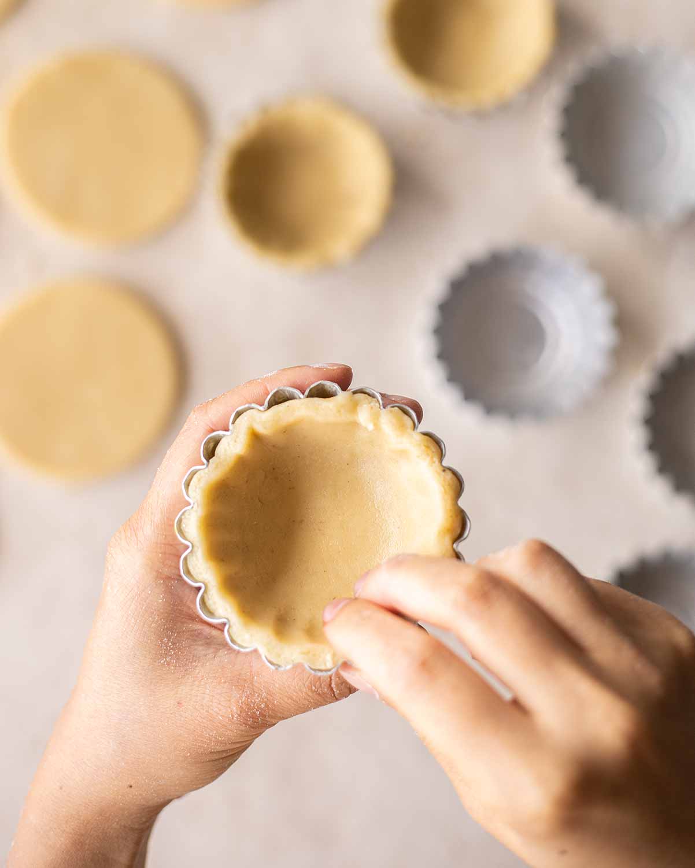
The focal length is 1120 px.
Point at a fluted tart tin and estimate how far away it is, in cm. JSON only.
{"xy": [313, 524], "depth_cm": 30.0}
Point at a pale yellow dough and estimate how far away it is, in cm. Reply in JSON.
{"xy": [311, 516], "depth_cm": 30.1}
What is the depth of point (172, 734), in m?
0.325
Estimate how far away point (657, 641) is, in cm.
23.9
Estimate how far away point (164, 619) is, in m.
0.323
